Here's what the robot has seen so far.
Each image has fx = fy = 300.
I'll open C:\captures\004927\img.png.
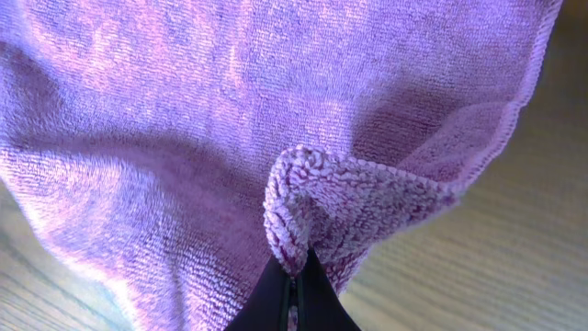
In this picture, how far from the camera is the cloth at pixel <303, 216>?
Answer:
Approx. 8.3 centimetres.
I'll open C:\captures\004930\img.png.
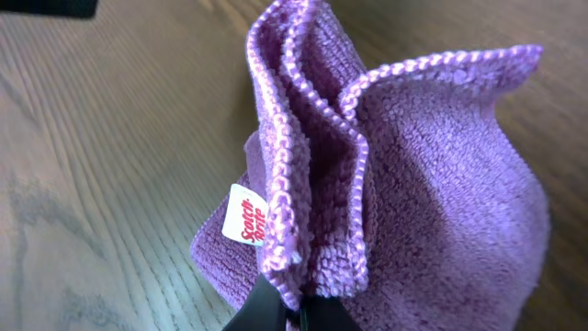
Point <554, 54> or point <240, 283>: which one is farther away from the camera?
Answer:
Point <554, 54>.
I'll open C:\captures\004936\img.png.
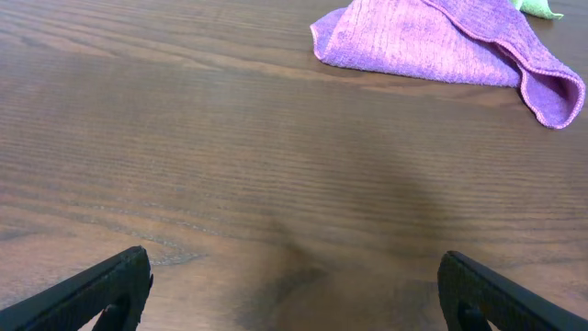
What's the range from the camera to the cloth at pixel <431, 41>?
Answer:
Approx. 28.8 centimetres.
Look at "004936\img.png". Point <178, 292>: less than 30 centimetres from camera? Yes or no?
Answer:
Yes.
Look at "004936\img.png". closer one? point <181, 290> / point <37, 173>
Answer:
Point <181, 290>.
